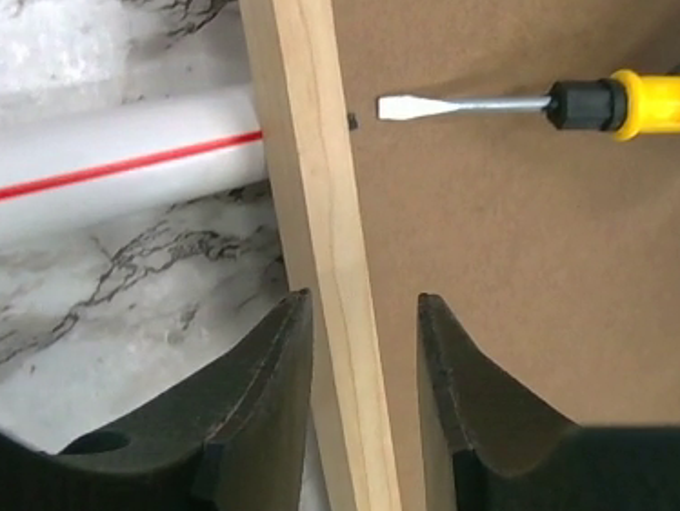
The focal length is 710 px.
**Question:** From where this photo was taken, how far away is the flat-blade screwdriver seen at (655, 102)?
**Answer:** 184 millimeters

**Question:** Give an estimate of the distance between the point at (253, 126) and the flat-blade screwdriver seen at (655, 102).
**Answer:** 107 millimeters

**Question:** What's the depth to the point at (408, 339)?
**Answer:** 207 millimeters

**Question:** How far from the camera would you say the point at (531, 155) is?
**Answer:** 222 millimeters

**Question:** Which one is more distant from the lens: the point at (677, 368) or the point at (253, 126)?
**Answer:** the point at (677, 368)

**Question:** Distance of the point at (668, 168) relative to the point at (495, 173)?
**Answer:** 103 millimeters

